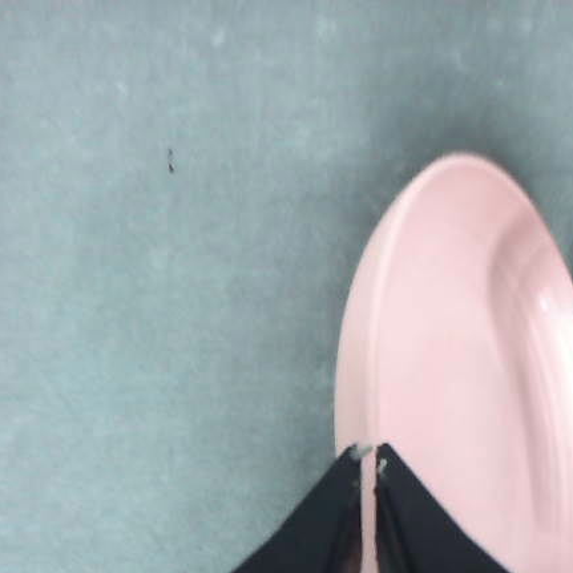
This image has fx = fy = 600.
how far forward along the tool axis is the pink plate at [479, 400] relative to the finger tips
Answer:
11.2 centimetres
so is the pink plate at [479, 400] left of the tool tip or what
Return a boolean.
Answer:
false
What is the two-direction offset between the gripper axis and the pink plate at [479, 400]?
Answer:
4.4 centimetres to the right, then 4.5 centimetres down
